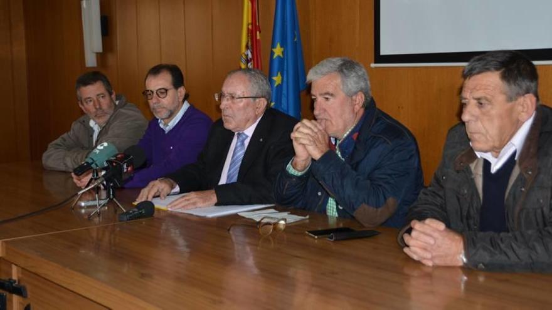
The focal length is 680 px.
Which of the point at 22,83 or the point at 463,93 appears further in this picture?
the point at 22,83

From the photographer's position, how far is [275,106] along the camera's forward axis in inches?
175

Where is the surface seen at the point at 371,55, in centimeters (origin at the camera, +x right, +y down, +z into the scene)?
(59, -62, 425)

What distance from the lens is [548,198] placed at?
6.70 feet

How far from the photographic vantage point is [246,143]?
3438 mm

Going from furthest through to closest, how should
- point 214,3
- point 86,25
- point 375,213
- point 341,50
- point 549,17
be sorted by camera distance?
point 86,25, point 214,3, point 341,50, point 549,17, point 375,213

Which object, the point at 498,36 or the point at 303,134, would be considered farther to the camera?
the point at 498,36

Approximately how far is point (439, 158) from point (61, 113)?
5.05 m

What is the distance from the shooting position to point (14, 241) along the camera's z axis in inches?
95.8

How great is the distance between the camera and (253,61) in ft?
15.2

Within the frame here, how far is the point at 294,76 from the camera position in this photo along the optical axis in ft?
14.6

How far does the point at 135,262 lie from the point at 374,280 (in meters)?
0.74

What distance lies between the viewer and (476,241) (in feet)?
6.36

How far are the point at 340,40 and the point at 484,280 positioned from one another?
2851mm

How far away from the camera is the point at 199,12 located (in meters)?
5.61

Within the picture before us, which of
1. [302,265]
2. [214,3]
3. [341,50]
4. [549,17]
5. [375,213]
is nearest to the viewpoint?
[302,265]

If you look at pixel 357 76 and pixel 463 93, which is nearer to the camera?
pixel 463 93

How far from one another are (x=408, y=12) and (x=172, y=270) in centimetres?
255

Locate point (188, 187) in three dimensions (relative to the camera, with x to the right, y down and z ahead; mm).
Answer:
(-444, 166, 3449)

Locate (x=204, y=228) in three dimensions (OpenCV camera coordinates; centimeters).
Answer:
(-27, 28, 253)

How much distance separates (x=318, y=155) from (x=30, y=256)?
109 cm

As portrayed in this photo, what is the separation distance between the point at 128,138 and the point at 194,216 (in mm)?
1750

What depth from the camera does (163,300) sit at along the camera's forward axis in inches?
67.8
